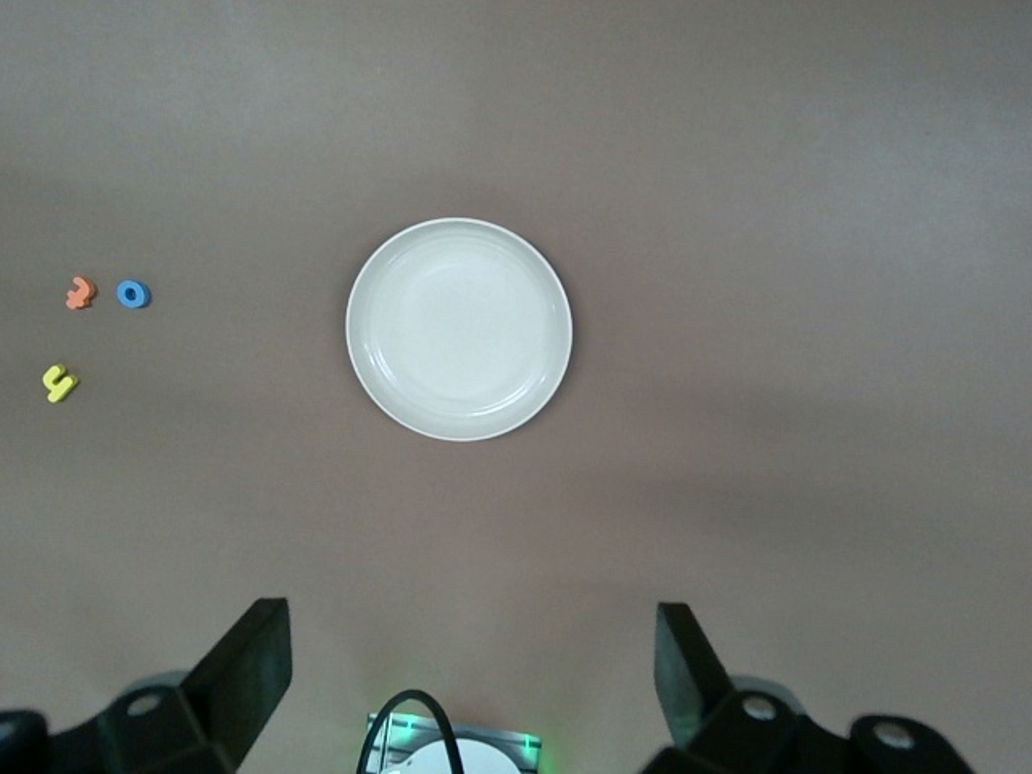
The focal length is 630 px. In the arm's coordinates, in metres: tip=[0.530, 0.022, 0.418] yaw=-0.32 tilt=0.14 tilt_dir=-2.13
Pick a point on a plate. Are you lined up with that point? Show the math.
Plate: at (460, 323)
Where the gripper would land: (518, 340)
Gap right in the picture ~ -0.052 m
Gap up in the picture ~ 0.017 m
Picture right, in the arm's axes = (cos(yaw), sin(yaw)) = (cos(-0.32), sin(-0.32)) = (0.949, -0.315)
Picture up, in the arm's axes = (-sin(yaw), cos(yaw)) = (0.315, 0.949)
Move = gap right * picture right + gap up * picture up = -0.052 * (0.949, -0.315) + 0.017 * (0.315, 0.949) = (-0.044, 0.033) m
Target = tip + move = (0.530, 0.022) + (-0.044, 0.033) = (0.486, 0.055) m
Length of the move = sqrt((-0.044)**2 + 0.033**2) = 0.055 m
Lined up (within 0.02 m)? 0.055 >= 0.02, so no
